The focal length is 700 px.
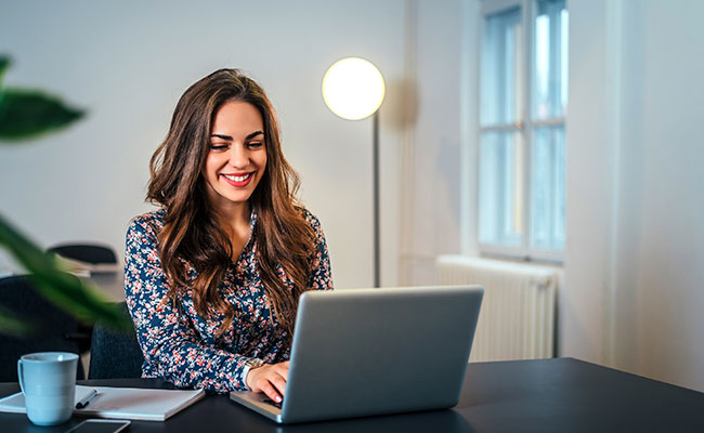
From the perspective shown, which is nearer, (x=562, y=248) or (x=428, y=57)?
(x=562, y=248)

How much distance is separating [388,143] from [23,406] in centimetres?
349

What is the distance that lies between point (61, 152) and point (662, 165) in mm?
2963

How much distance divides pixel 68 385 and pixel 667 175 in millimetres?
2230

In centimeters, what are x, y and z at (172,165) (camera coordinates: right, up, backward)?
(-45, 13, -177)

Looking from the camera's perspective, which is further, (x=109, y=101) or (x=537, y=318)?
(x=109, y=101)

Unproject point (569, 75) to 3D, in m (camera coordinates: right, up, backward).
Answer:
(0.93, 0.60, -2.99)

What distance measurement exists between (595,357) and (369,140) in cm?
211

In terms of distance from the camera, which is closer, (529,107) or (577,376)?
(577,376)

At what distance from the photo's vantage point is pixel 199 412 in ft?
3.99

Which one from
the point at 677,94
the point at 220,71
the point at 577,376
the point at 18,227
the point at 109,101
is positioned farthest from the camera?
the point at 109,101

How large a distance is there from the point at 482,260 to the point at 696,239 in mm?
1335

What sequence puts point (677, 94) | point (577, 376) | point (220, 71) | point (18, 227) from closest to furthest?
point (18, 227)
point (577, 376)
point (220, 71)
point (677, 94)

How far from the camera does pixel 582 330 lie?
2.96 meters

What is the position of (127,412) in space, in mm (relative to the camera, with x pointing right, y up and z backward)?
(-380, -332, -1185)

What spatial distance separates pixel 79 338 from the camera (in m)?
2.26

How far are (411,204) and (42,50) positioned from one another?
7.57 feet

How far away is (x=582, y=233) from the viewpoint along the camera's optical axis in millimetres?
2951

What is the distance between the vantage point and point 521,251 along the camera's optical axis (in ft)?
11.6

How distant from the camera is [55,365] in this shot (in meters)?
1.12

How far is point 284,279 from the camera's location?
1810 millimetres

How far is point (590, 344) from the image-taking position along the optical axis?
9.55ft

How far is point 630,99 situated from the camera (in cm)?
278
